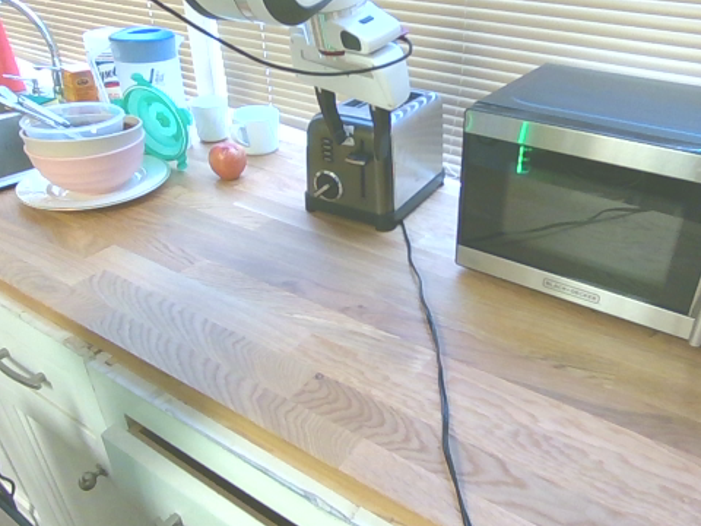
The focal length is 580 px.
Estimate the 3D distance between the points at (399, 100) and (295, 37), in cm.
18.5
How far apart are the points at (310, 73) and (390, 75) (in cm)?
16.4
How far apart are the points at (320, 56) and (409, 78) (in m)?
0.138
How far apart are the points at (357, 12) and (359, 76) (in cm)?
7.9
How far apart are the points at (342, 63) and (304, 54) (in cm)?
7.8
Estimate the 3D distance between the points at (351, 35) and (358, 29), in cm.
1.1
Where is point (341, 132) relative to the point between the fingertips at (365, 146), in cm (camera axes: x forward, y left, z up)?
0.8, 3.8, 2.3
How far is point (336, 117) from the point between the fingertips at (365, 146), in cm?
6.0
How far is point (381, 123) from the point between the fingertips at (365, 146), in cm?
8.5
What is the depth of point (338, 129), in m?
0.863
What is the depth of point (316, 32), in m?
0.713
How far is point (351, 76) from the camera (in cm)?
75.8
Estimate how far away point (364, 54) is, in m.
0.701
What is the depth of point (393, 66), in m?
0.705
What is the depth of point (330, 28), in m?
0.697
